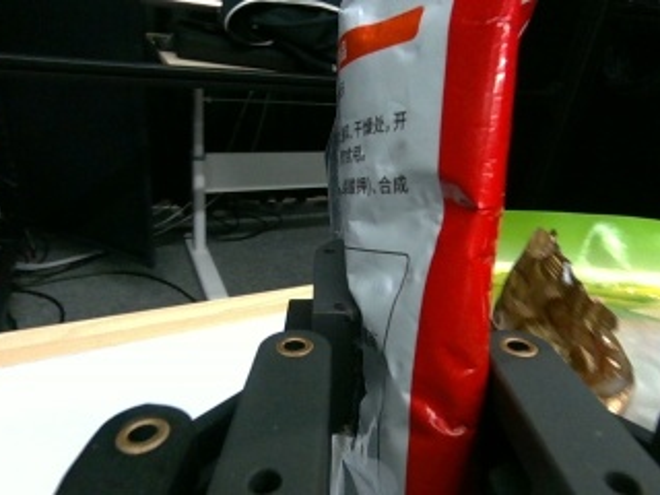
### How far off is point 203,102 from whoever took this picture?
144.6 cm

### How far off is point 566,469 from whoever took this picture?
5.1 cm

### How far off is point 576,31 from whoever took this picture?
127.9 cm

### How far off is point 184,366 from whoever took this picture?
33.6 cm

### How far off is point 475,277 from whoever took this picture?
6.5 cm

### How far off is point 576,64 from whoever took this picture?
130.0 cm

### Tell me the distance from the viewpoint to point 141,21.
108.9 cm

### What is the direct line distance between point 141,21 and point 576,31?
119.4 cm

